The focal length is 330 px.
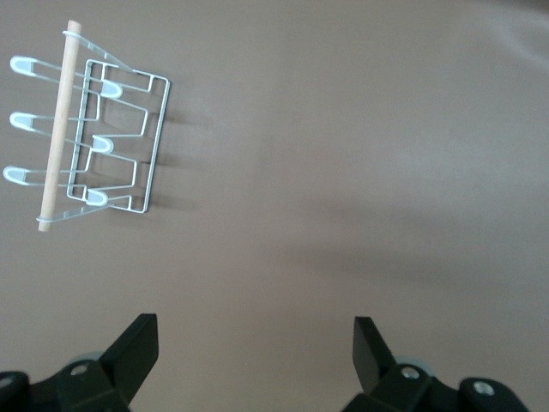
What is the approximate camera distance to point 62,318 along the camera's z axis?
0.597 m

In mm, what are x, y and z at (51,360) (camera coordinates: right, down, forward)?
(-416, 278, 609)

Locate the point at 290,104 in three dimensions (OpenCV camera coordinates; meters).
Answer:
(0.022, -0.178, 0.561)

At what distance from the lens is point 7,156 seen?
1.814 ft

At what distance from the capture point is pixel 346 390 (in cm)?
64.3

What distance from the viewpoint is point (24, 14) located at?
52.4cm

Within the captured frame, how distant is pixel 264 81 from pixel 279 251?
29.4 centimetres

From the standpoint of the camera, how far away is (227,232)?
58.7 centimetres

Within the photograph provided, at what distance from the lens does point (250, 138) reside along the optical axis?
1.856 feet

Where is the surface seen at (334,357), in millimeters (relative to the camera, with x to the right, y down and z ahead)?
(109, 282, 631)

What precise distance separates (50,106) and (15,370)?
0.481m

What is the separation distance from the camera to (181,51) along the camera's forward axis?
0.541 metres

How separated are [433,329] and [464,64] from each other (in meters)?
0.482

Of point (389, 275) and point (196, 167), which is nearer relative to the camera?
point (196, 167)

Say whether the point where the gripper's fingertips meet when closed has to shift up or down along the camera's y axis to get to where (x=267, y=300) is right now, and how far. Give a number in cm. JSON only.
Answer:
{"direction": "down", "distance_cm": 10.4}

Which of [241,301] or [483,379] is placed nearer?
[483,379]

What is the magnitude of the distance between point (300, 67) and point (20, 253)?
0.582m

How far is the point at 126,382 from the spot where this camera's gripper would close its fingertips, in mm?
62

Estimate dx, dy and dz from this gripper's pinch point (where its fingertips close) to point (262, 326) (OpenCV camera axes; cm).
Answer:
(-1.8, 15.4, 45.1)

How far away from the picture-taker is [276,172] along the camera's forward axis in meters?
0.576

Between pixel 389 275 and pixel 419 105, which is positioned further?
pixel 389 275

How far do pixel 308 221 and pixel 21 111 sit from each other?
512mm

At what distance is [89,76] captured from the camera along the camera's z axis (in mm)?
541

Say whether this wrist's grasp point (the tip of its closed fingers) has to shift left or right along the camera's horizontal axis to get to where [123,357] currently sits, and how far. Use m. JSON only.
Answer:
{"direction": "left", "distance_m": 0.044}

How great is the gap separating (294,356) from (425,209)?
36.6 centimetres
